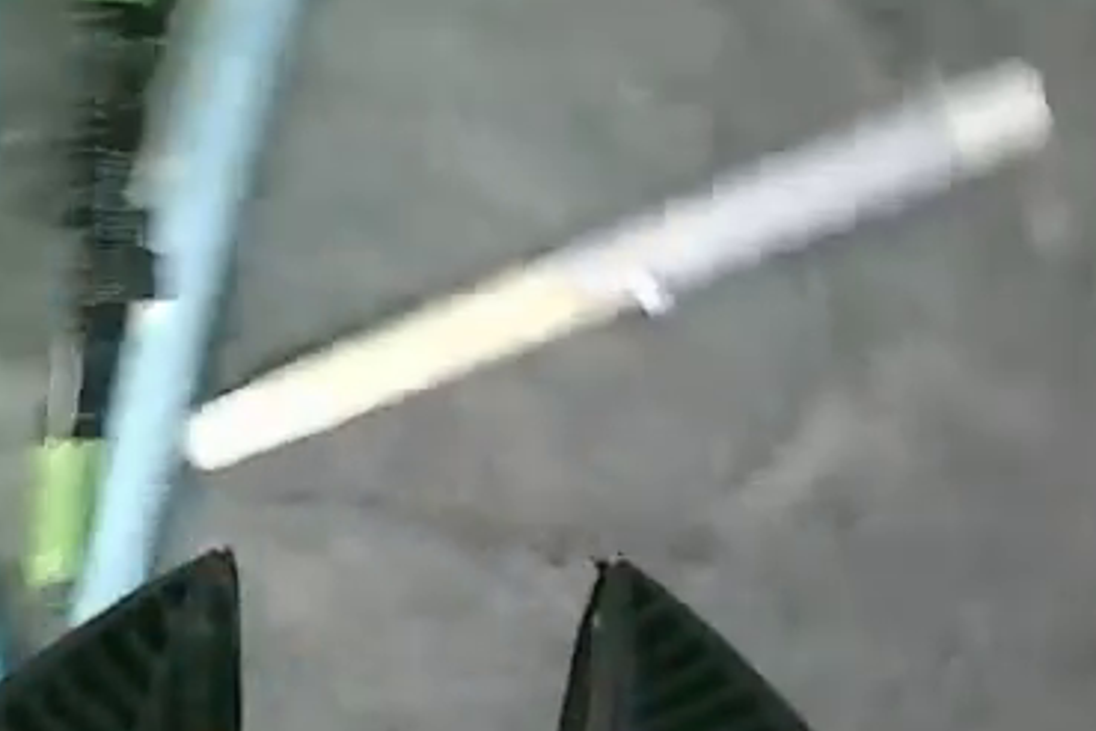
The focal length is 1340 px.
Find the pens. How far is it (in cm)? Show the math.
Position in the image: (188, 239)
Edge pixels: (150, 216), (236, 240)
Apparent span = √((236 - 150)² + (240 - 216)²) = 89 px
Real span ≈ 1.4 cm
Depth = focal length × real span / apparent span = 1340 × 1.4 / 89 = 21.1 cm
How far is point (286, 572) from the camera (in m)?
0.23
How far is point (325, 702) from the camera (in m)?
0.24
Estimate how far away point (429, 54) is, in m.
0.21
